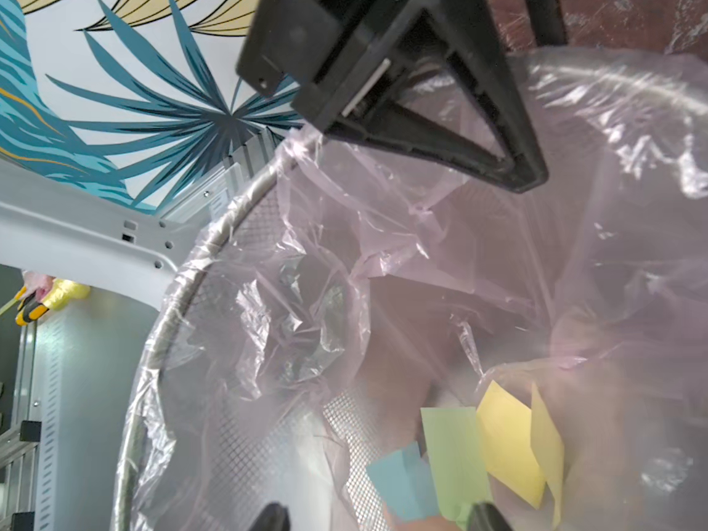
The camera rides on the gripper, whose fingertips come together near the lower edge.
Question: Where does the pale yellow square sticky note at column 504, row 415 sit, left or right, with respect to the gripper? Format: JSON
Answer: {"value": "right"}

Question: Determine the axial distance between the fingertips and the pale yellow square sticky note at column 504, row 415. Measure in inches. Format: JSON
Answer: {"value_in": 5.6}

